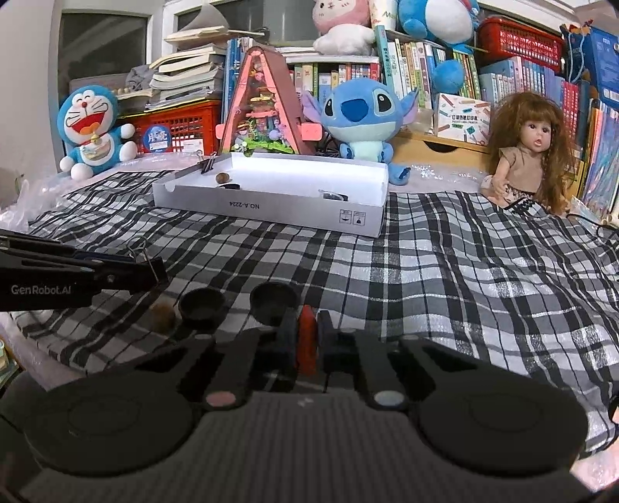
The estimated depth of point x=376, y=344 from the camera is 8.3 centimetres.
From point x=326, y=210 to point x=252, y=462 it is 26.7 centimetres.
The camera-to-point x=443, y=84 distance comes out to 47.3 centimetres.
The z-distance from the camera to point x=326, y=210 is 29.3 centimetres.
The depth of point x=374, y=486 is 3.2 centimetres.
